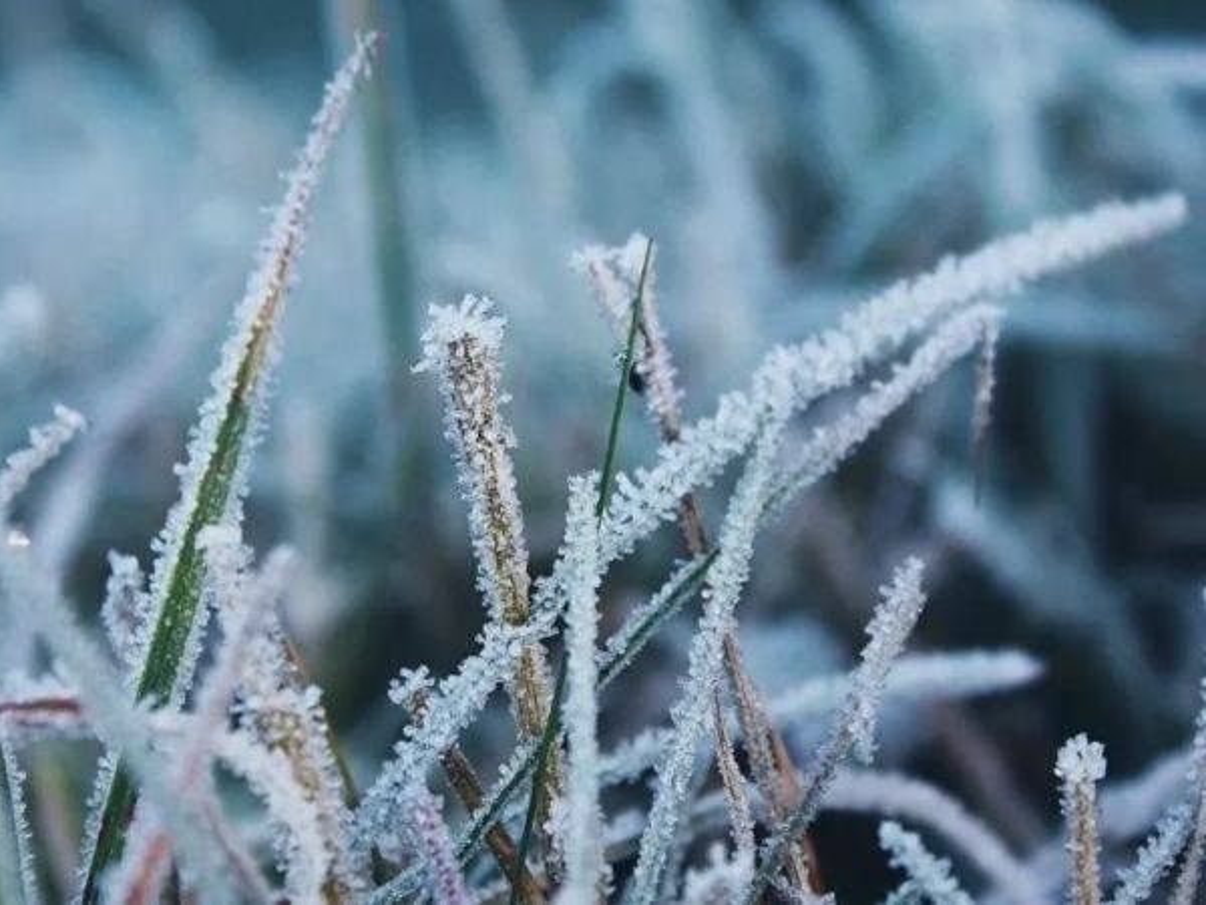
Seen from the camera, point <282, 765> lies at a depth of 0.168 metres.
The Euclidean distance from point <282, 765> to the green grass blade at <604, 505> measures 0.029 metres.
The distance from the camera to the green grass blade at <604, 505> comes out to 0.183 metres.
Checking point <919, 725> against point <616, 521>, the one with less depth is point <616, 521>.
